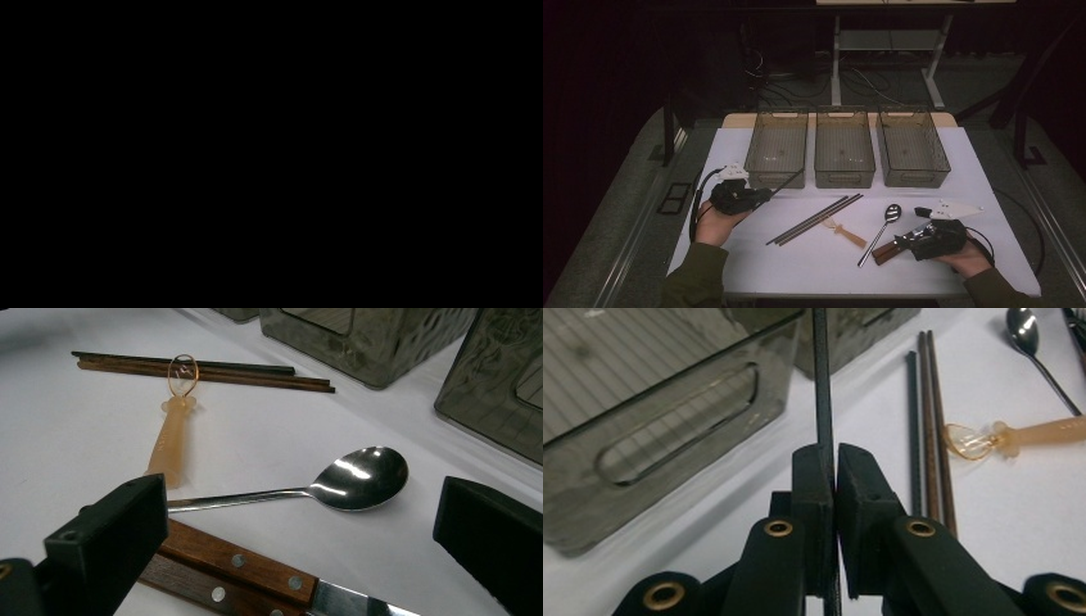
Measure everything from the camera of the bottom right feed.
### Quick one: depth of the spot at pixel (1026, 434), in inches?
That's 9.5 inches.

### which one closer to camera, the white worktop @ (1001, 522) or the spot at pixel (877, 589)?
The spot at pixel (877, 589) is nearer the lens.

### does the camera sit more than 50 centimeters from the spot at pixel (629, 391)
no

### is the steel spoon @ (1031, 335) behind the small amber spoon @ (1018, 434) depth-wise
yes

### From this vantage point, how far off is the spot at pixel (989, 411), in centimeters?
Roughly 26.4 centimeters from the viewpoint.

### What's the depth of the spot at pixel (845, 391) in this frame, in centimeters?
It's roughly 25.0 centimeters from the lens.

